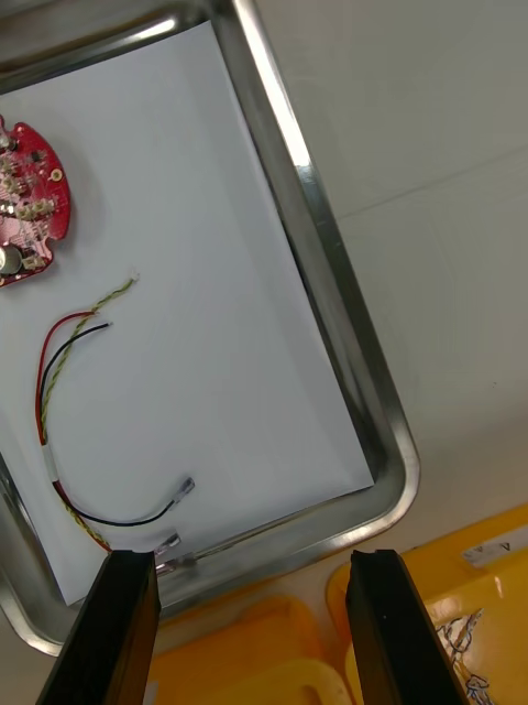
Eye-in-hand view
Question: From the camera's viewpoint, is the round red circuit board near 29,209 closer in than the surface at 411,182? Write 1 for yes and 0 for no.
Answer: 1

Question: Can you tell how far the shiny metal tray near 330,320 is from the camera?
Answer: roughly 264 mm

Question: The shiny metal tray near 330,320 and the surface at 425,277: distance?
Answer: roughly 72 mm

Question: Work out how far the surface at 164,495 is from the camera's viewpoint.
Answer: roughly 275 mm

